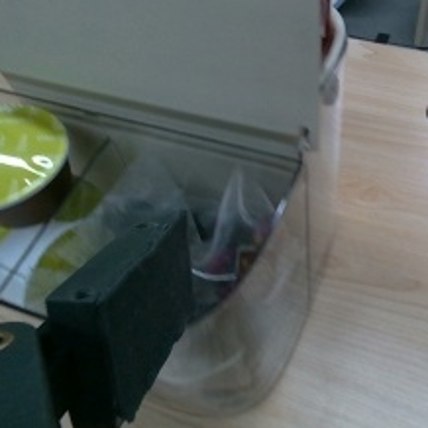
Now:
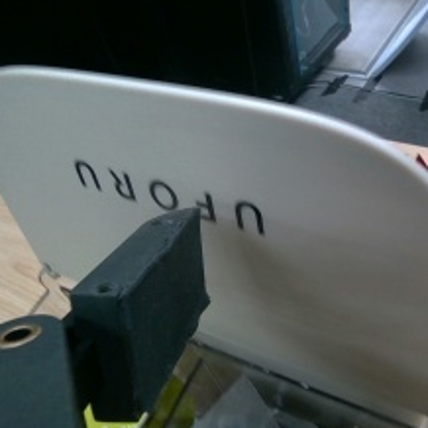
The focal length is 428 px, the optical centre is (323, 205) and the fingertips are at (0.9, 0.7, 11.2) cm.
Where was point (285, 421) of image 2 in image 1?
[191, 200]
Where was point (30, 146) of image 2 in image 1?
out of view
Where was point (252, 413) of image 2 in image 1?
[156, 192]
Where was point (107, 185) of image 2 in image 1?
out of view
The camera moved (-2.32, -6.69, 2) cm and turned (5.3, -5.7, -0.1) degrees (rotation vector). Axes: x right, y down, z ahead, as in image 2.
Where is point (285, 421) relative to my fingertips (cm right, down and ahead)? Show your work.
Match in image 1: (191, 200)
Lens distortion: small
Corrected for the turn = (191, 200) rotated by (-5.3, 5.7, 0.1) degrees = (236, 239)
Disparity in y = 239 - 421 = -182 px
Pixels from centre = 239 - 205 = 34 px
Depth = (focal length * move down - pixels from centre * move ahead) / disparity = (428 * (-6.69) - 34 * 2) / (-182) = (-2863.32 - 68) / (-182) = -2931.32 / (-182) = 16.1 cm
Right of the camera = (x - centre x) * depth / focal length = (285 - 323) * 16.1 / 428 = -1.4 cm
Down from the camera = (y - centre y) * depth / focal length = (421 - 205) * 16.1 / 428 = 8.1 cm
From the fingertips = (right, down, depth) - fingertips = (-1.4, 8.1, 16.1) - (0.9, 0.7, 11.2) = (-2.3, 7.4, 4.9) cm
Between the fingers? no
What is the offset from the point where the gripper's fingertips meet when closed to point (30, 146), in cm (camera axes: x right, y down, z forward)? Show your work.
Match in image 1: out of view, so can't triangulate
Depth by eye ≈ 12.6 cm
Right of the camera = (x - centre x) * depth / focal length = (30 - 323) * 12.6 / 428 = -8.6 cm
Down from the camera = (y - centre y) * depth / focal length = (146 - 205) * 12.6 / 428 = -1.7 cm
From the fingertips = (right, down, depth) - fingertips = (-8.6, -1.7, 12.6) - (0.9, 0.7, 11.2) = (-9.5, -2.4, 1.4) cm
Between the fingers? no
